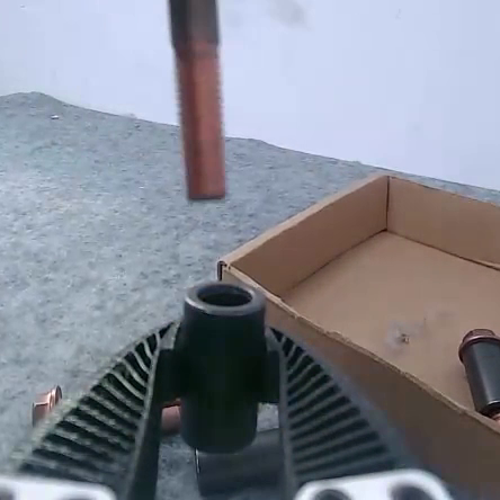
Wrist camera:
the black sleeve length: 0.038 m
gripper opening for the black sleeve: 0.020 m
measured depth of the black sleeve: 0.109 m
